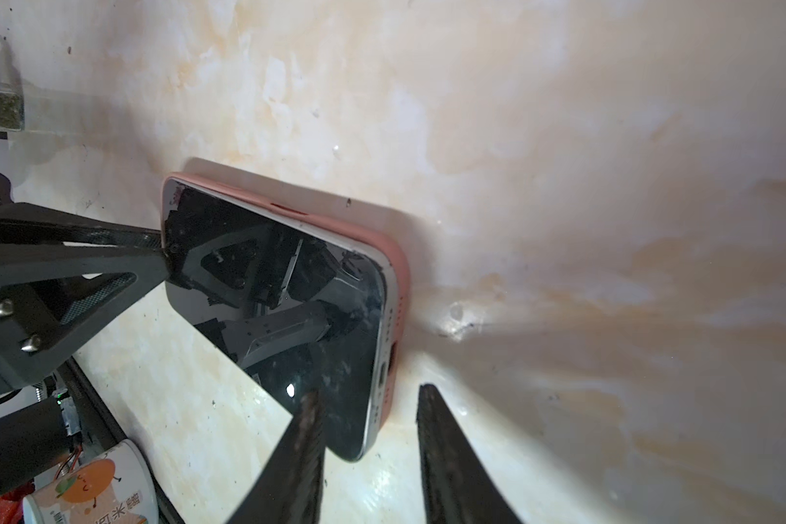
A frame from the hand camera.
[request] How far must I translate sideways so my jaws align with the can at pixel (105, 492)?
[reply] Should be 193 mm left.
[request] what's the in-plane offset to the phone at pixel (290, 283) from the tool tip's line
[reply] Slide 28 mm left and 12 mm up.
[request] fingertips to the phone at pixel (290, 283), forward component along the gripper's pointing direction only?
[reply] That'd be 37 mm.
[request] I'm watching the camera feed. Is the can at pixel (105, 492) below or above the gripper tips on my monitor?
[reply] In the camera image, the can at pixel (105, 492) is below the gripper tips.
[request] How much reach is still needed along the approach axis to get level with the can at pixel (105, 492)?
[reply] 71 mm along the approach axis.
